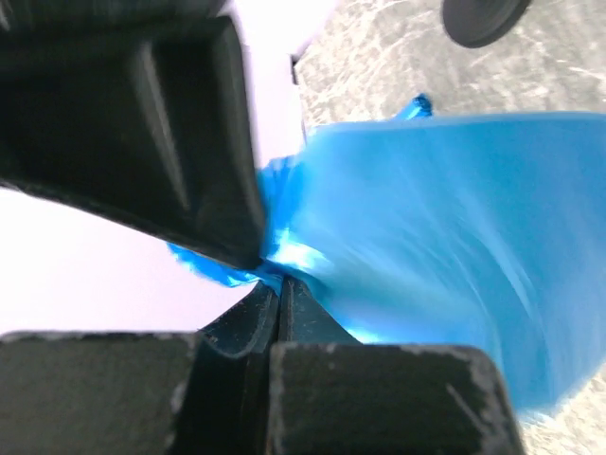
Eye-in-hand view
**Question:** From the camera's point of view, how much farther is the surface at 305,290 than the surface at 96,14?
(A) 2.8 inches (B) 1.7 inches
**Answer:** B

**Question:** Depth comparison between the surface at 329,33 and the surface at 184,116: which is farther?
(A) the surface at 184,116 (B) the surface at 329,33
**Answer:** B

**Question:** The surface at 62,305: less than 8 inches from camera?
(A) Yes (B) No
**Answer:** B

